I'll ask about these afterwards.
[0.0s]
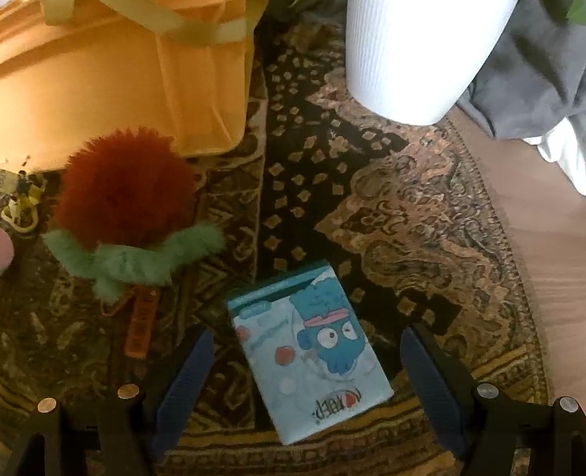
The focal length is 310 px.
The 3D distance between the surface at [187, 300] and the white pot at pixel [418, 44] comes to 228mm.
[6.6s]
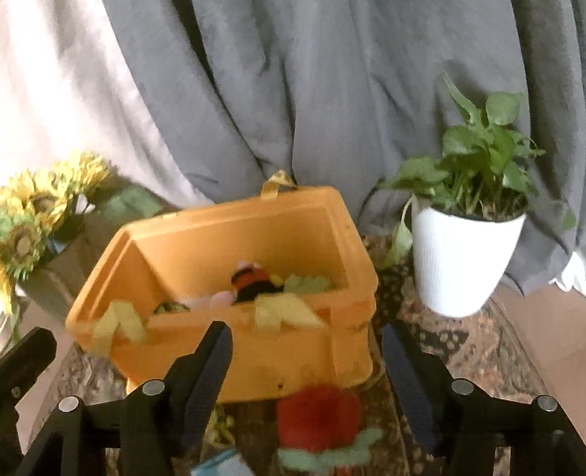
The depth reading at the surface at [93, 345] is 230mm.
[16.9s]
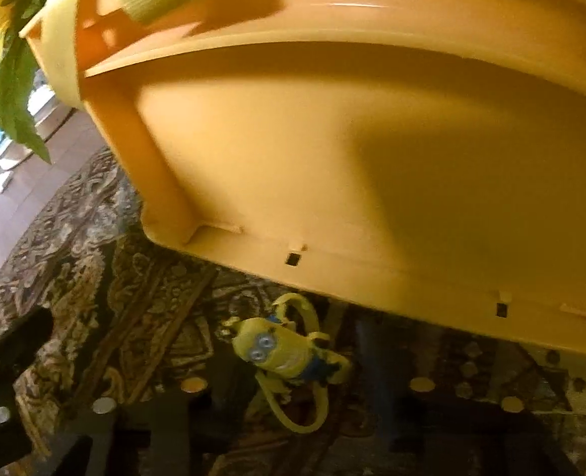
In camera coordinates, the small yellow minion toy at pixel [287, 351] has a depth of 88mm.
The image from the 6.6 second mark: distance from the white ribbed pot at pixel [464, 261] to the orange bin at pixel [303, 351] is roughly 189mm
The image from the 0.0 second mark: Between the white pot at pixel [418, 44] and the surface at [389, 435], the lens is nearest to the surface at [389, 435].
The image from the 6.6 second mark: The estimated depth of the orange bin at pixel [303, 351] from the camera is 271mm.
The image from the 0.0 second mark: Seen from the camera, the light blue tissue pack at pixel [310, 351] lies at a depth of 120mm.
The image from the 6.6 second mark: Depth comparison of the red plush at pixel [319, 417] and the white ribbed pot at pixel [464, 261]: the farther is the white ribbed pot.
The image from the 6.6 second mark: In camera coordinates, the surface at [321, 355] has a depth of 279mm.
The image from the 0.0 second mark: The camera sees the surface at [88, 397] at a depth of 121mm.
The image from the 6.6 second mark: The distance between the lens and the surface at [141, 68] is 329mm.
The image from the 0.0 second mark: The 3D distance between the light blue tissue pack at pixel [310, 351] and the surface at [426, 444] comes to 84mm.
